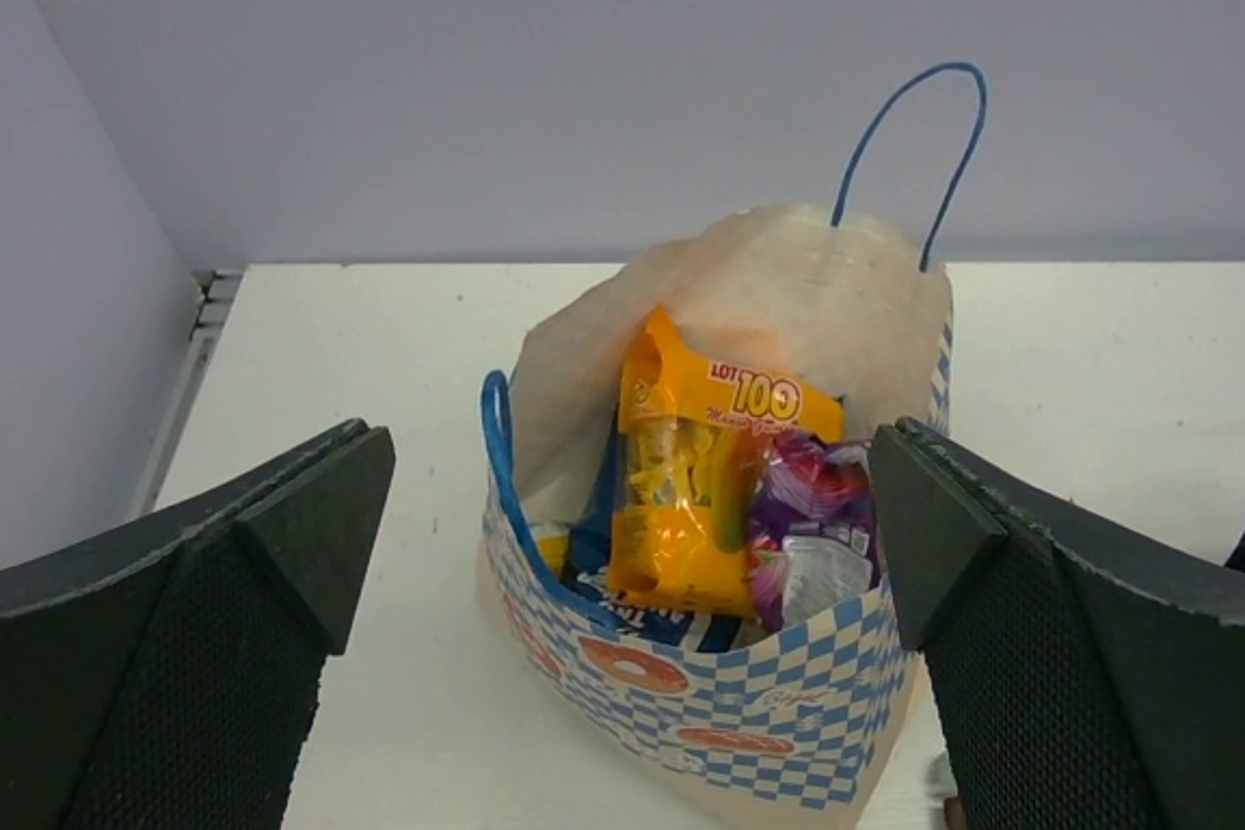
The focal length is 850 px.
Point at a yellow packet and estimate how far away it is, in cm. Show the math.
Position in the image: (701, 418)
Edge pixels: (632, 604), (747, 369)
Apparent span = √((747 − 632)² + (604 − 369)²) = 262 px
True span ≈ 15.4 cm
Depth = focal length × true span / apparent span = 850 × 15.4 / 262 = 50.0 cm
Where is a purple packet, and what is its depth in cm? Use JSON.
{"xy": [811, 537], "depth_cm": 44.9}
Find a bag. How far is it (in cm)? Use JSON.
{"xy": [777, 731], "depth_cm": 34.7}
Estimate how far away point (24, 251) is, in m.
0.559
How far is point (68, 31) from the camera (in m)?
0.595
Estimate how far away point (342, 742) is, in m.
0.527
